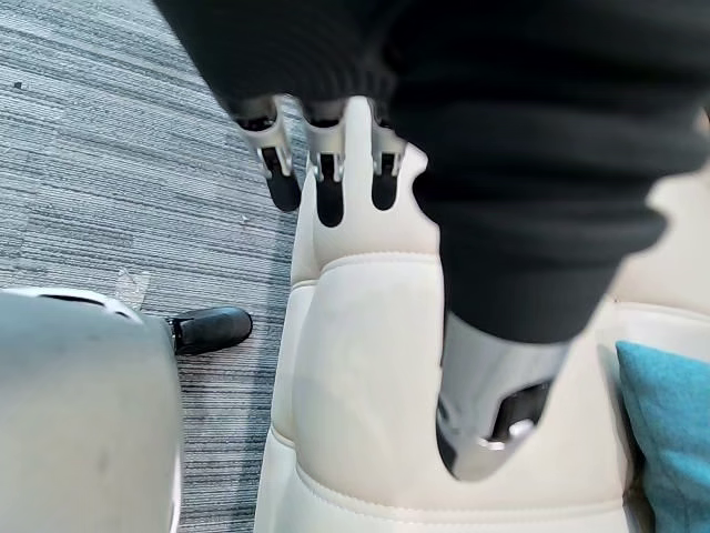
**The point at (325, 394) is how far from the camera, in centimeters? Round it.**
Somewhere near 30 centimeters.

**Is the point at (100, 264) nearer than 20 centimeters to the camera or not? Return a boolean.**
False

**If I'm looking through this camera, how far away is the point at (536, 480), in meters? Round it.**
The point at (536, 480) sits about 0.26 meters away.

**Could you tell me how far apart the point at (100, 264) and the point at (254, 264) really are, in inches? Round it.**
approx 9 inches

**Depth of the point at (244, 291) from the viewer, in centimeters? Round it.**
About 60 centimeters.

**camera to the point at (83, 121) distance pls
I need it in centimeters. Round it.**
Close to 55 centimeters.

